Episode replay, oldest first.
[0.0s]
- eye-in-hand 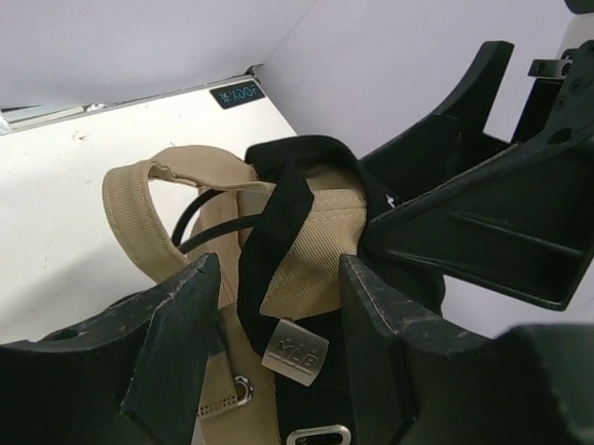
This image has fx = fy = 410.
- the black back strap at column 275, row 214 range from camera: 15.4 cm
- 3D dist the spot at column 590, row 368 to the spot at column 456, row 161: 22.5 cm
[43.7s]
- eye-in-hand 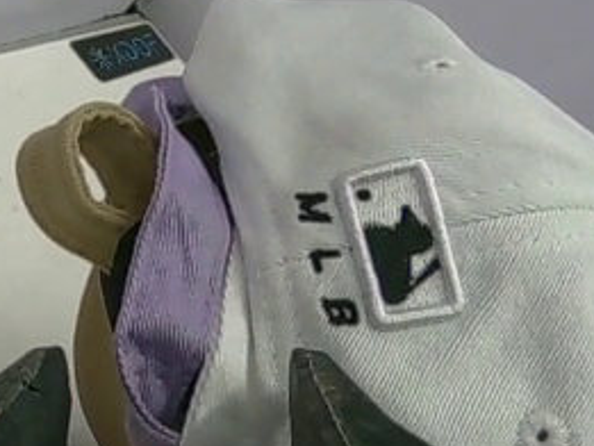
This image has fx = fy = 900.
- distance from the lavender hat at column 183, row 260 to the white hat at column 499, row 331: 5.6 cm
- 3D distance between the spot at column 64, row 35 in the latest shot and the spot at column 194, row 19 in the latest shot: 15.4 cm
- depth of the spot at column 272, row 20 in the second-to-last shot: 55.9 cm
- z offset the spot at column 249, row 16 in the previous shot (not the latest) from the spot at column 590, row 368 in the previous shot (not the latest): 47.9 cm
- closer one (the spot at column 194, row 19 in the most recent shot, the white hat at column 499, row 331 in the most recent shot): the white hat at column 499, row 331 in the most recent shot
